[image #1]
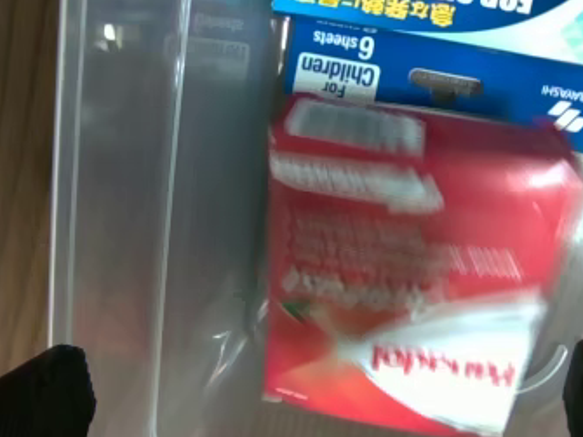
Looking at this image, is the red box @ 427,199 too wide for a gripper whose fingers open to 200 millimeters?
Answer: No
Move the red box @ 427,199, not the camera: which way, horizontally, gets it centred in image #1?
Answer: Left
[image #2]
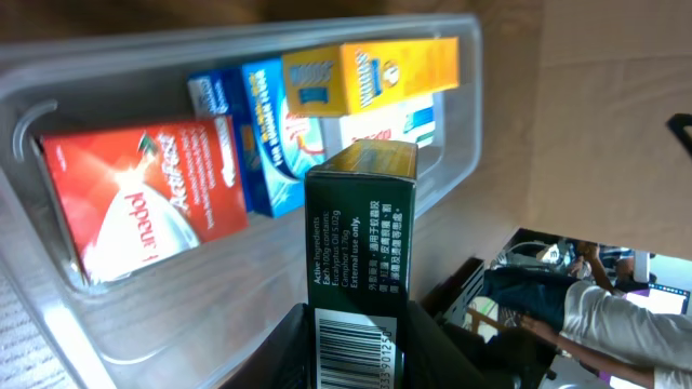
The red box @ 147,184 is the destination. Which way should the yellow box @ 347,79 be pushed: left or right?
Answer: Left
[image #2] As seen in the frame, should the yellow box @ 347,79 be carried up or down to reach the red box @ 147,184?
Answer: Down
